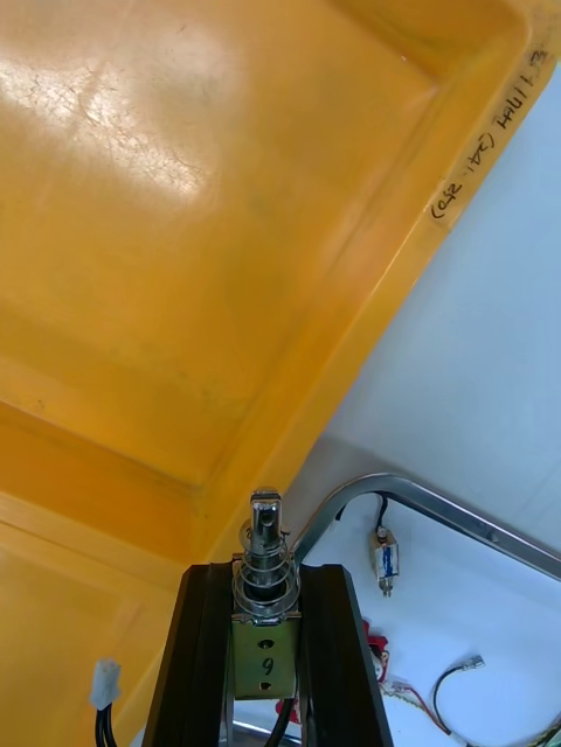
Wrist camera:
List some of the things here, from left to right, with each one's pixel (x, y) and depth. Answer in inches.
1. yellow plastic tray: [213, 214], 9.6 in
2. red electrical component: [378, 644], 13.0 in

